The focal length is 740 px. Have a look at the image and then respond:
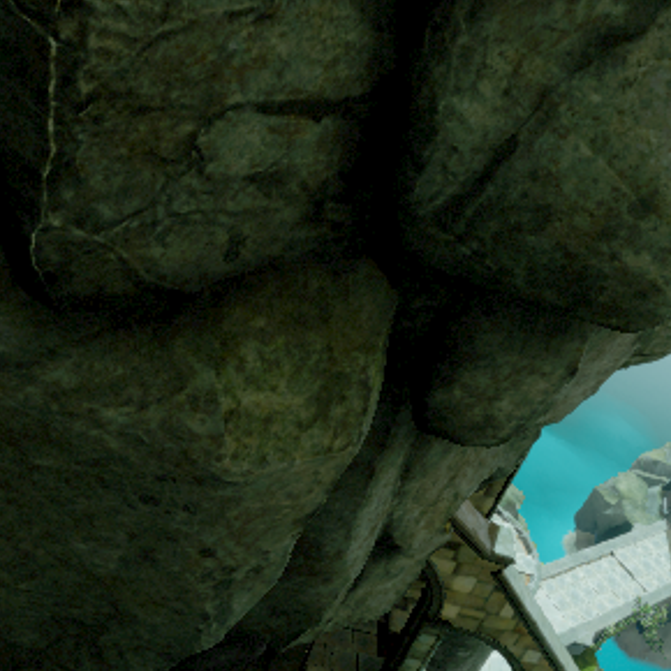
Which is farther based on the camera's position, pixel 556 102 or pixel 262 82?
pixel 556 102

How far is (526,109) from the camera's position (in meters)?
3.77

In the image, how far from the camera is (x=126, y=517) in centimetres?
518

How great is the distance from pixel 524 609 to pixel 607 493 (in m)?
32.8

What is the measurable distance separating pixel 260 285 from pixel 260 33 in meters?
1.50

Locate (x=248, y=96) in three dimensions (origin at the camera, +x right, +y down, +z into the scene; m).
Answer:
(-0.38, -1.08, 3.42)

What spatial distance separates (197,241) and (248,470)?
1.53 metres

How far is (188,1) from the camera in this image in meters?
2.87

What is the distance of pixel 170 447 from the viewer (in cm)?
444

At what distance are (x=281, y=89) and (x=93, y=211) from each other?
1.02m

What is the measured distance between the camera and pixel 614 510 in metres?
45.2

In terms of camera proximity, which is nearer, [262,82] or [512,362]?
[262,82]

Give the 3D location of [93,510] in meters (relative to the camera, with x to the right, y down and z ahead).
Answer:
(-1.65, 1.21, 5.15)

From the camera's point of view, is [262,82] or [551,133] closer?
[262,82]

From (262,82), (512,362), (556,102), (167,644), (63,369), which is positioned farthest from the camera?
(167,644)

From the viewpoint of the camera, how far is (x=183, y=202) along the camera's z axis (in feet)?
12.1

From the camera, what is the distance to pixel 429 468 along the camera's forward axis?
7.92 metres

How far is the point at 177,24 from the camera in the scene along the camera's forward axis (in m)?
2.91

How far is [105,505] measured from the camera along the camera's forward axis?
5.10 m

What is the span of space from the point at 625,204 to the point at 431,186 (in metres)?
1.03

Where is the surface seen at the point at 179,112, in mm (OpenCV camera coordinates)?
(-668, -964, 3305)

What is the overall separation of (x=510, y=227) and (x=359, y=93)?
111 cm

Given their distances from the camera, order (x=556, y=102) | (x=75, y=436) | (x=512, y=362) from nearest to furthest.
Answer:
1. (x=556, y=102)
2. (x=75, y=436)
3. (x=512, y=362)
